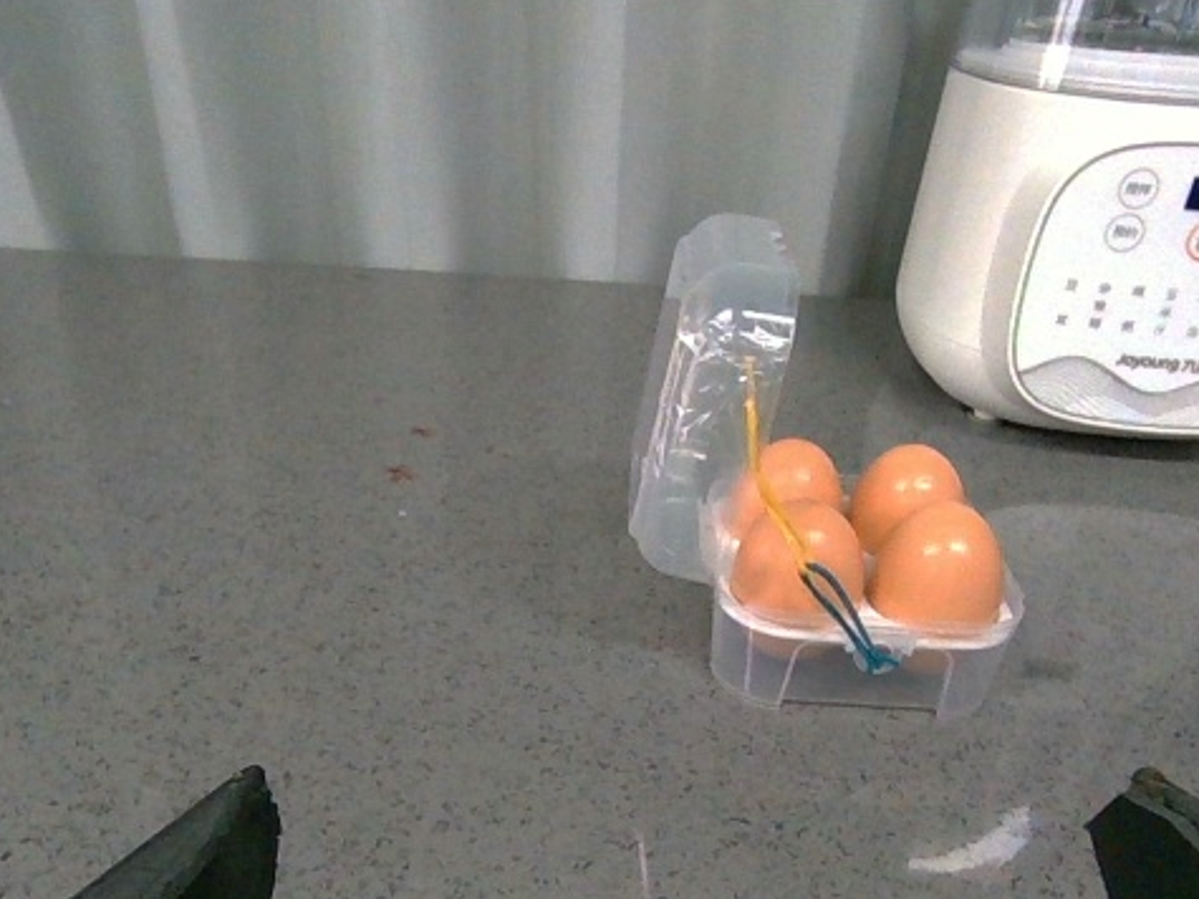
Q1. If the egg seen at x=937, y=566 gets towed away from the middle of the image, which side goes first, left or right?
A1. right

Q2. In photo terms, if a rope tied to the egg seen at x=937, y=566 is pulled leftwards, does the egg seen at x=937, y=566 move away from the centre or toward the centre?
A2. toward the centre

